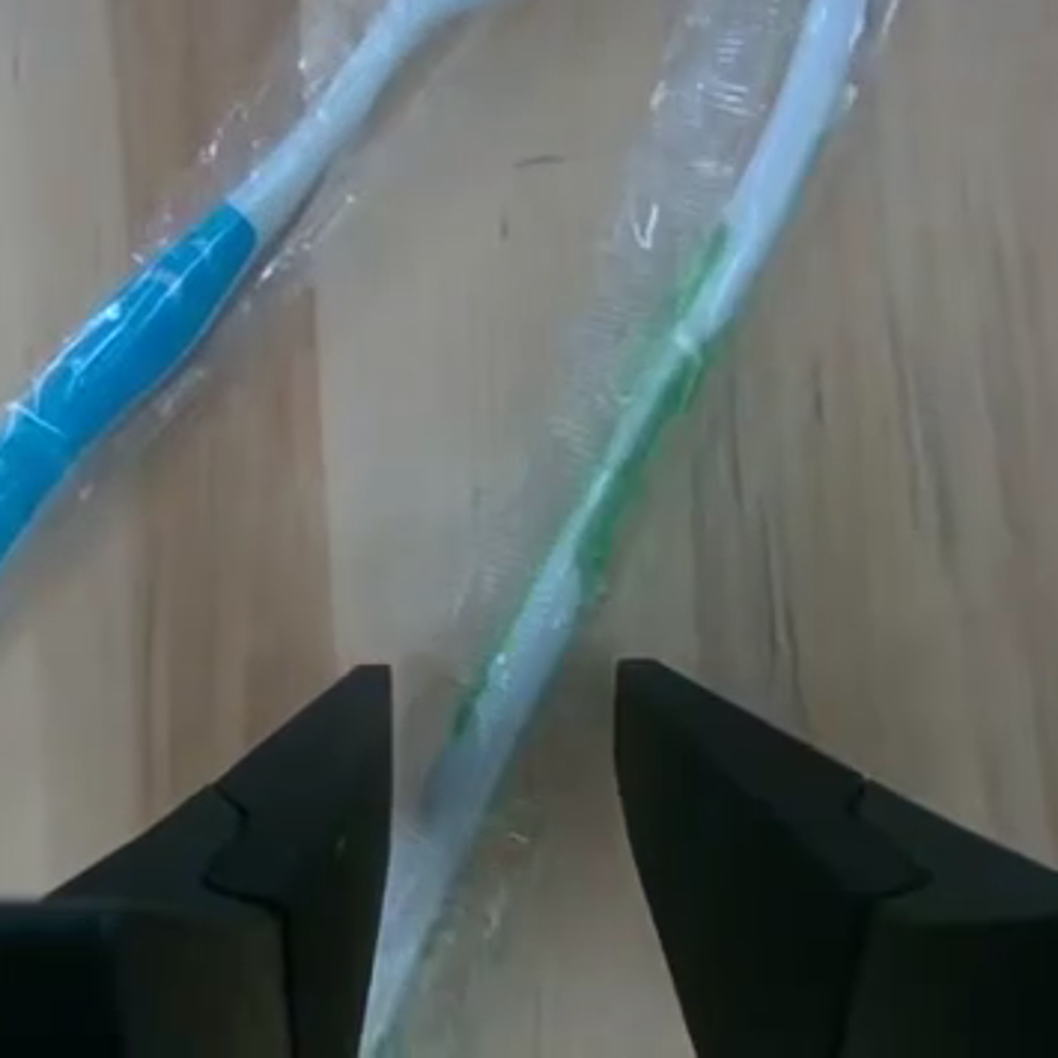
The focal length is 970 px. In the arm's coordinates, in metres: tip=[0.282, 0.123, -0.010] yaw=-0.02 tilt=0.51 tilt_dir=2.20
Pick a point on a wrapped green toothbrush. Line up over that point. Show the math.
Wrapped green toothbrush: at (615, 493)
Where the gripper would land: (522, 695)
Error right in the image ≈ 0.012 m
Error up in the image ≈ 0.023 m
Image right, in the arm's axes = (cos(yaw), sin(yaw)) = (cos(-0.02), sin(-0.02)) = (1.000, -0.020)
Image up, in the arm's axes = (-sin(yaw), cos(yaw)) = (0.020, 1.000)
Move = error right · image right + error up · image up = 0.012 · (1.000, -0.020) + 0.023 · (0.020, 1.000) = (0.012, 0.023) m
Goal = tip + move = (0.282, 0.123) + (0.012, 0.023) = (0.294, 0.146) m
Distance to move = √(0.012² + 0.023²) = 0.026 m
Lined up before moving (within 0.02 m)? 0.026 ≥ 0.02, so no
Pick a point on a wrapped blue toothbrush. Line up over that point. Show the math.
Wrapped blue toothbrush: at (78, 388)
Where the gripper would land: (522, 695)
Error right in the image ≈ -0.054 m
Error up in the image ≈ 0.038 m
Image right, in the arm's axes = (cos(yaw), sin(yaw)) = (cos(-0.02), sin(-0.02)) = (1.000, -0.020)
Image up, in the arm's axes = (-sin(yaw), cos(yaw)) = (0.020, 1.000)
Move = error right · image right + error up · image up = -0.054 · (1.000, -0.020) + 0.038 · (0.020, 1.000) = (-0.053, 0.039) m
Goal = tip + move = (0.282, 0.123) + (-0.053, 0.039) = (0.229, 0.162) m
Distance to move = √((-0.053)² + 0.039²) = 0.066 m
Lined up before moving (within 0.02 m)? 0.066 ≥ 0.02, so no
